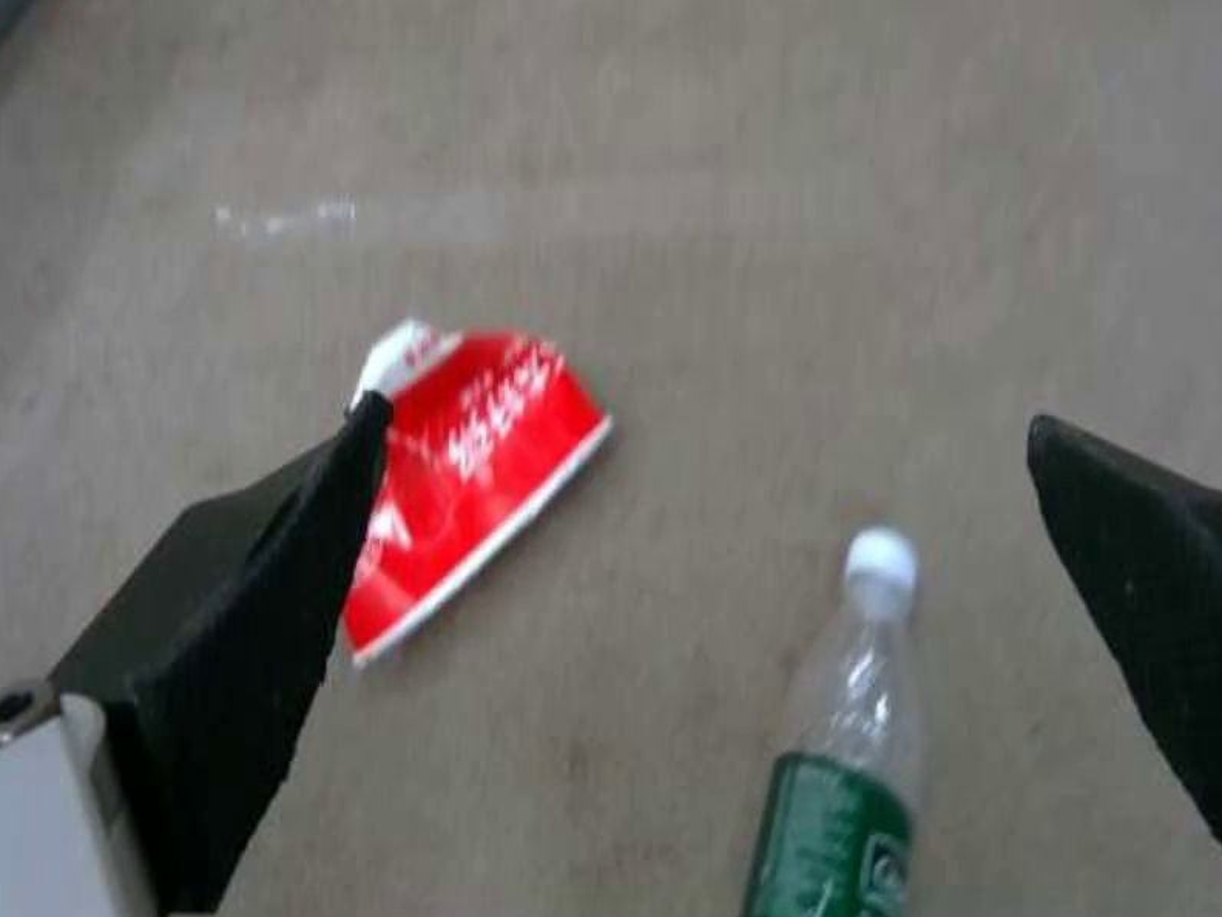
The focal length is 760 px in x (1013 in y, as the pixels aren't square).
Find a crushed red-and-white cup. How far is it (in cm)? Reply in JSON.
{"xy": [496, 423], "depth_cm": 41.0}
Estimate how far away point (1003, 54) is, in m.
0.524
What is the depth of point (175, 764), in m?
0.071
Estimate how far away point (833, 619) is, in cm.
33.9
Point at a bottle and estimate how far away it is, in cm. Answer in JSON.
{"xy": [830, 866], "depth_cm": 26.4}
